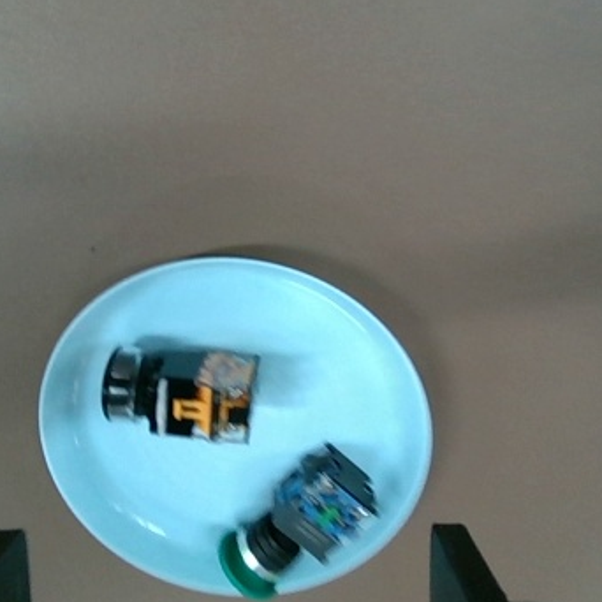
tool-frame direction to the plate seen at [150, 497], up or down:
down
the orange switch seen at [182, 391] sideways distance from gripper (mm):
30 left
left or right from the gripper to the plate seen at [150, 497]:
left
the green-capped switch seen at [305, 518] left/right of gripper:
right
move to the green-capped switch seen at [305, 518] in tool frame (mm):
24 right, 62 down and 150 forward
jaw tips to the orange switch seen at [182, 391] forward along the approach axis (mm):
130
